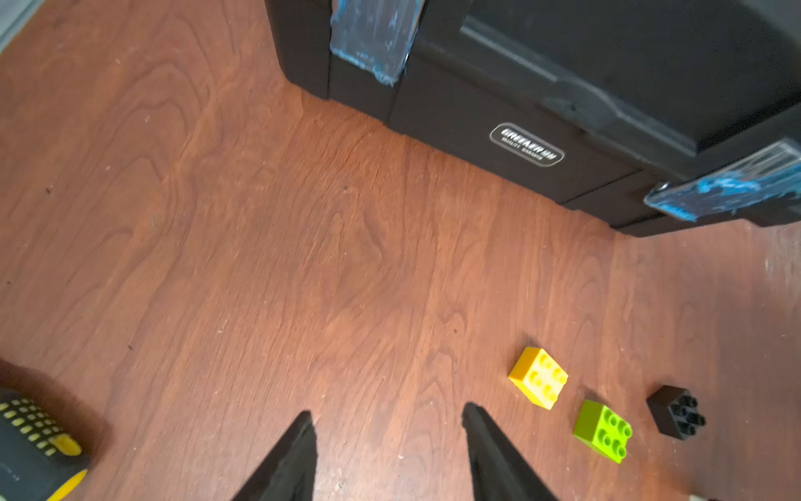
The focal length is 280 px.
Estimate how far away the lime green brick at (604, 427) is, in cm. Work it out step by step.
True size ~ 3.4 cm
Edge pixels: (592, 449), (614, 412)
Size in pixels = sqrt((614 - 592)**2 + (449 - 412)**2) = 43 px
Depth = focal length * true size / size in pixels = 280 * 3.4 / 43 = 22.1 cm
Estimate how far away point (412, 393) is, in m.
0.217
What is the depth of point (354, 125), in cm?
24.1
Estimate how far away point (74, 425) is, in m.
0.167
